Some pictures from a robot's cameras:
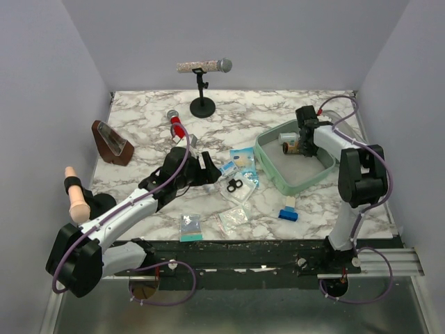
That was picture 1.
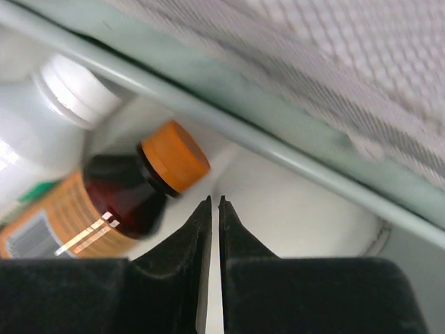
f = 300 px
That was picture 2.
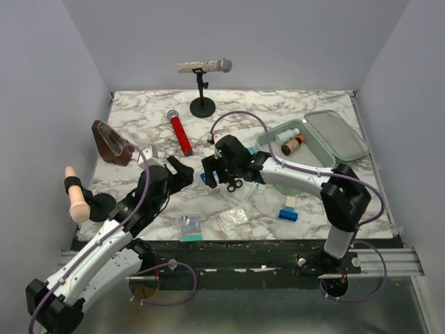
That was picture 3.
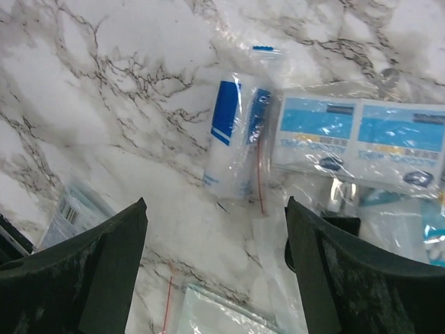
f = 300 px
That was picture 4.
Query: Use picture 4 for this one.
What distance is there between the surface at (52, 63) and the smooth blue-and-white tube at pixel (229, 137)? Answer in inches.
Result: I'd say 7.2 inches.
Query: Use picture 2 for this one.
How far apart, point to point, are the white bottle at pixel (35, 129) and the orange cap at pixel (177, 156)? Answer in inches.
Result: Roughly 2.1 inches.
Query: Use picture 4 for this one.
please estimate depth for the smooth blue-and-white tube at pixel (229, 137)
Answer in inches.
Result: About 7.7 inches.
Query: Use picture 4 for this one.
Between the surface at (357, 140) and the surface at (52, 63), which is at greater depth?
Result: I think the surface at (52, 63).
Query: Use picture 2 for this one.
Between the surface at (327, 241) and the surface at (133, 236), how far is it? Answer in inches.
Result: ~4.5 inches
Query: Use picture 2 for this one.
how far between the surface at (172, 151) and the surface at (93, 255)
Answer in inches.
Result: Just about 2.0 inches.
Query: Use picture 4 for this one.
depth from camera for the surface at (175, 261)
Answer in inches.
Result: About 10.0 inches from the camera.
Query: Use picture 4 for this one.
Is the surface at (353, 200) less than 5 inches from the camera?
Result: No
